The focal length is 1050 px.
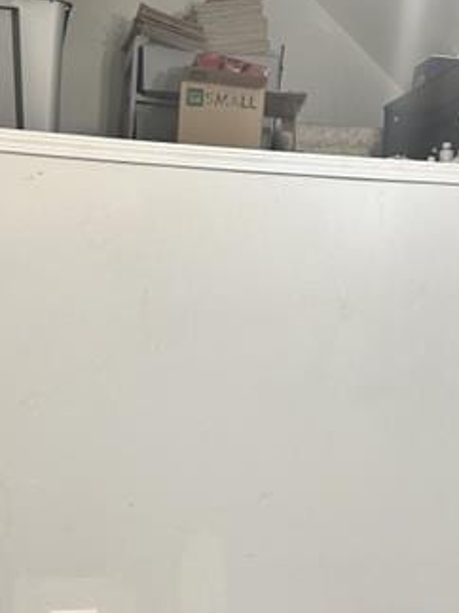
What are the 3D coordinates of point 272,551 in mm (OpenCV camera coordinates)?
(111, 637, 2685)

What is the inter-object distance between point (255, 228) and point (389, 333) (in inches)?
17.9

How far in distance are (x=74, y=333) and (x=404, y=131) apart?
4.48 ft

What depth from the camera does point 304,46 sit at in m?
3.74

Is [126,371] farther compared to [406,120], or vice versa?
[406,120]

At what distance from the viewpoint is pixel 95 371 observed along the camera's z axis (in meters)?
2.61

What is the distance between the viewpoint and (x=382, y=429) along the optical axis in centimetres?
278

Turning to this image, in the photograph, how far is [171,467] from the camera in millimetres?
2637

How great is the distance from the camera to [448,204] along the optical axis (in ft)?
9.37

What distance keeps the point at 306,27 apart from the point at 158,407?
1683 mm

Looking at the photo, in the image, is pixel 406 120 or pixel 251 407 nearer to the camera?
pixel 251 407

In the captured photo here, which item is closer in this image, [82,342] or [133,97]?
[82,342]

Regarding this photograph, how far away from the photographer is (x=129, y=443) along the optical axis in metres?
2.62

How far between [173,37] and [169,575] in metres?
1.53

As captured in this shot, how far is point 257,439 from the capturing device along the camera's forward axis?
270cm

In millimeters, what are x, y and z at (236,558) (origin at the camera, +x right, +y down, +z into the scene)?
(17, 651, 2660)

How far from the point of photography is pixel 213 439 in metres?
2.67

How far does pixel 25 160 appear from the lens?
8.49ft

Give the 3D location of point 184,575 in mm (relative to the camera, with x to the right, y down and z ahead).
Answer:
(-114, 687, 2626)

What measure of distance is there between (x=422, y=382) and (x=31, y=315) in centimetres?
104

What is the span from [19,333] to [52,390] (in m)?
0.16
